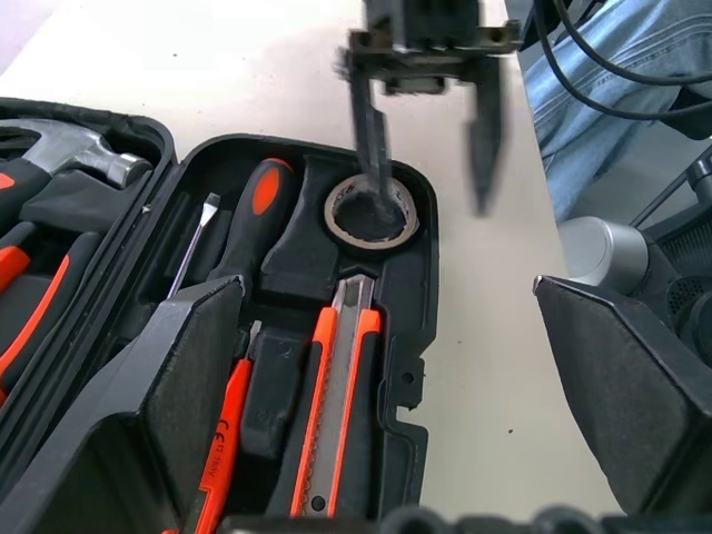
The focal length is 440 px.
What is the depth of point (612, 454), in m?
0.07
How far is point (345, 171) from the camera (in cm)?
24.3
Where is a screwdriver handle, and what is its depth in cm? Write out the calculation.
Location: (260, 216)
Endpoints: (234, 215), (278, 233)
Size in pixels = √((278 − 234)² + (233 − 215)²) = 48 px
True size ≈ 2.4 cm
Depth = focal length × true size ÷ size in pixels = 440 × 2.4 ÷ 48 = 22.0 cm
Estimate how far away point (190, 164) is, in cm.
23.6
